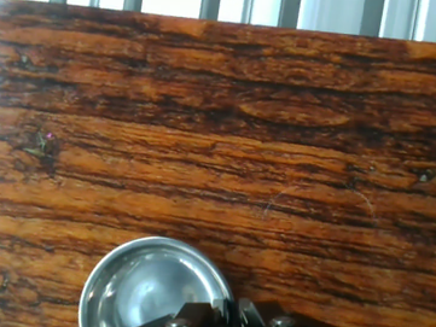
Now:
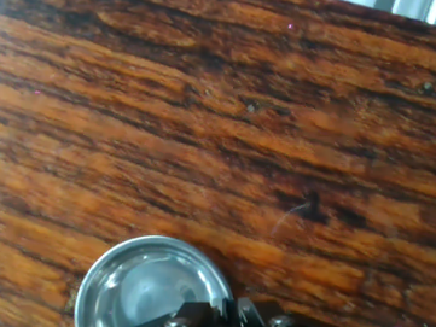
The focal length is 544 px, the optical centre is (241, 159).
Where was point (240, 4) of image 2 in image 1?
[391, 71]
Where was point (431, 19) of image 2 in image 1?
out of view
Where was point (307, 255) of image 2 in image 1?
out of view
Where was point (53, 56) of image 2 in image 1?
[200, 157]
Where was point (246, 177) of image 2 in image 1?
[433, 252]
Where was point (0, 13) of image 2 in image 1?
[135, 122]
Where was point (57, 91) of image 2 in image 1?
[211, 192]
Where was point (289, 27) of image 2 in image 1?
out of view
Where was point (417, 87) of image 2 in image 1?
out of view
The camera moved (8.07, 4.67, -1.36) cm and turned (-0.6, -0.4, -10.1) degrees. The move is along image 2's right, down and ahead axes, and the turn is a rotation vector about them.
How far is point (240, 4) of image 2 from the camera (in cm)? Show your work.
In image 1: (391, 71)
Lens distortion: small
Corrected for the turn = (391, 71) rotated by (0.6, 0.4, 10.1) degrees = (409, 93)
Shift in x = 409 - 240 = 169 px
Pixels from centre = 409 - 241 = 168 px
Depth = (focal length * move right - pixels from centre * move ahead) / shift = (544 * 8.07 - 168 * (-1.36)) / 169 = (4390.08 - (-228.48)) / 169 = 4618.56 / 169 = 27.3 cm
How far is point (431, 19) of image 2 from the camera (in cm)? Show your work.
In image 1: out of view, so can't triangulate
Estimated depth ≈ 26.4 cm
